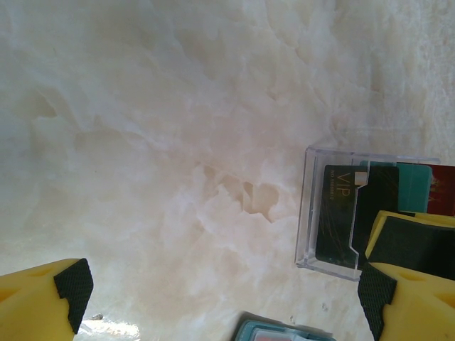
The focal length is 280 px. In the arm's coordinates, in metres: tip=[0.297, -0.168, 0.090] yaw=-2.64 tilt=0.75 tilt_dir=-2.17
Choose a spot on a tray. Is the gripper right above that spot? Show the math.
Tray: pixel (309, 206)
Spot straight below the gripper: (134, 219)
Error right in the picture ≈ 0.158 m
Error up in the picture ≈ -0.018 m, after correcting for the viewing angle (in raw pixels, the point is above the landing spot)
Picture right, in the arm's axes = (cos(yaw), sin(yaw)) = (cos(-2.64), sin(-2.64)) = (-0.877, -0.481)
Picture up, in the arm's axes = (-sin(yaw), cos(yaw)) = (0.481, -0.877)
Move = error right × picture right + error up × picture up = 0.158 × (-0.877, -0.481) + (-0.018) × (0.481, -0.877) = (-0.147, -0.060) m
Goal = tip + move = (0.297, -0.168) + (-0.147, -0.060) = (0.150, -0.228) m
Distance to move = √((-0.147)² + (-0.060)²) = 0.159 m
Lined up (within 0.02 m)? 0.159 ≥ 0.02, so no
